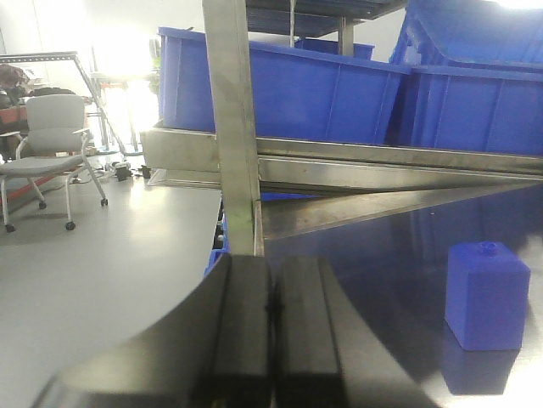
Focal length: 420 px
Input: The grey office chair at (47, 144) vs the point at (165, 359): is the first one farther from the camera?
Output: yep
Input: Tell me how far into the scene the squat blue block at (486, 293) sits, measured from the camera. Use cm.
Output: approx. 30.2 cm
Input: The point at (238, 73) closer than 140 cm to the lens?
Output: yep
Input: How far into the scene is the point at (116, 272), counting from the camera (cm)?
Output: approx. 188.5 cm
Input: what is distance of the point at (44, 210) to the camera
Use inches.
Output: approx. 111.5 in
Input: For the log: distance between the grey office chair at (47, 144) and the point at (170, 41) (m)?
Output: approx. 2.387 m
